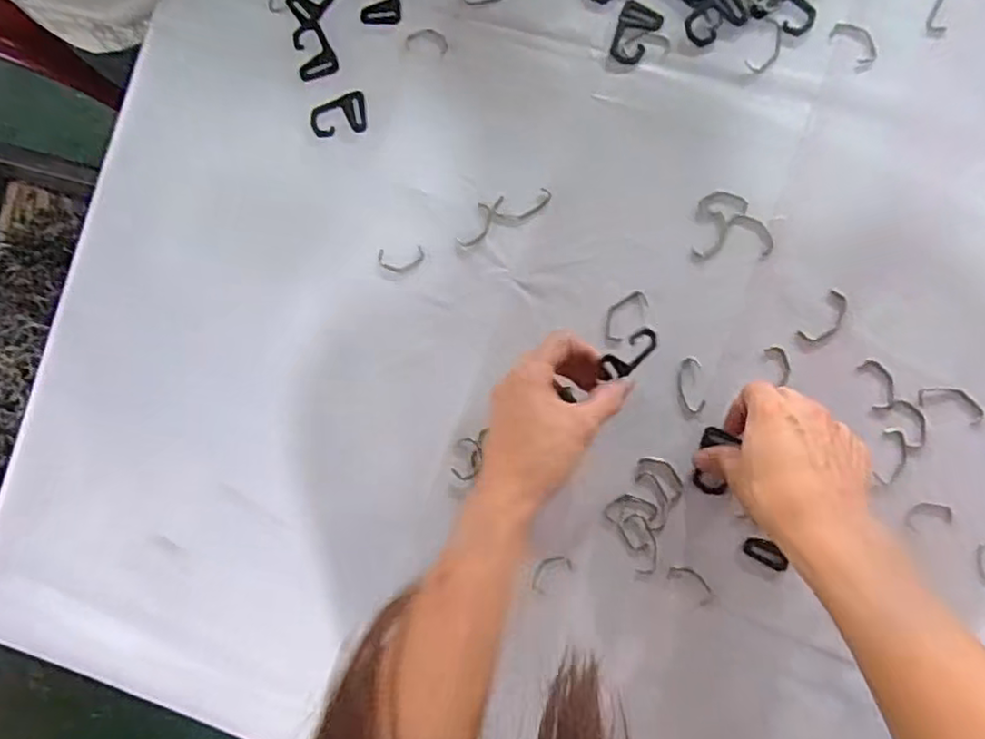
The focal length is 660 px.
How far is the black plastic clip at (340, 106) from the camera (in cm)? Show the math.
Edges: (309, 115), (367, 115)
Physical size ≈ 4.2 cm
Apparent size = 367 - 309 = 58 px
Depth = focal length × physical size / apparent size = 660 × 4.2 / 58 = 47.8 cm
